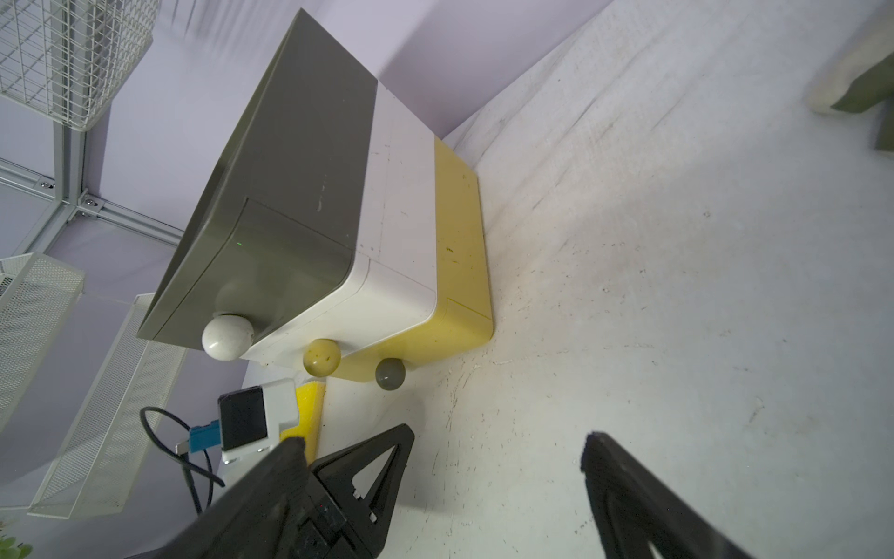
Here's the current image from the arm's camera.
With only the camera's flash as light, would the yellow sponge at pixel [308, 392] receive more flash light than the grey knob at pixel [389, 371]?
[A] yes [B] no

[B] no

Does the grey knob at pixel [389, 371] fail to be farther from the camera than the yellow sponge at pixel [308, 392]?
[A] no [B] yes

[B] yes

